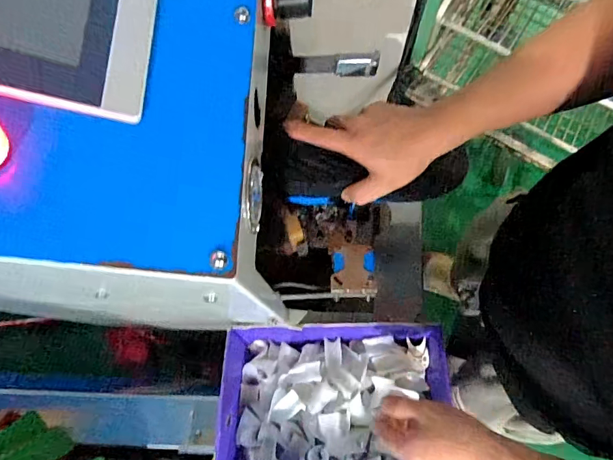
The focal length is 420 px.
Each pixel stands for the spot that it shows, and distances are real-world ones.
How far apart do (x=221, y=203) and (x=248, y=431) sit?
48.2 cm

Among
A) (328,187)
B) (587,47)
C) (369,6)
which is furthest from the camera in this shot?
(369,6)

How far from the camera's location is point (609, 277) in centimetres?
42.3

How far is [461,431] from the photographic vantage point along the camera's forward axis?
0.416m

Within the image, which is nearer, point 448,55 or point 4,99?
point 4,99

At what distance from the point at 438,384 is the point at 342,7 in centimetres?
91.1

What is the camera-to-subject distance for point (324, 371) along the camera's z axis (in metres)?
0.654

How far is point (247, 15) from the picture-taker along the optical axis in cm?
30.7

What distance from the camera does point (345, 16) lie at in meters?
1.108

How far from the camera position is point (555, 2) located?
1201 millimetres

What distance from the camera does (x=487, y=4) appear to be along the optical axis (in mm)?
1216

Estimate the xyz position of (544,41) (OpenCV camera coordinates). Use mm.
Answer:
(233, -183, 418)

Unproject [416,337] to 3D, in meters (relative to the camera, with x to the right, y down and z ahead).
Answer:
(0.178, 0.176, 0.676)

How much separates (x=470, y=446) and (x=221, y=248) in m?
0.327

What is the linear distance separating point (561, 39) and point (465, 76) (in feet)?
3.315

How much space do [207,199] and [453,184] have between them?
1.168 ft

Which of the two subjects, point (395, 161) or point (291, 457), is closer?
point (395, 161)

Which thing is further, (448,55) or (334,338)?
(448,55)

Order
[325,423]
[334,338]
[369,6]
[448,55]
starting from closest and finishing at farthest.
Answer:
[325,423], [334,338], [369,6], [448,55]

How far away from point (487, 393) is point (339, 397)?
213 millimetres

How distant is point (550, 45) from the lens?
16.32 inches

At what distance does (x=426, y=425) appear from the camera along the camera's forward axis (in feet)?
1.409

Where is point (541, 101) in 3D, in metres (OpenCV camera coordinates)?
(0.240, -0.129, 0.433)
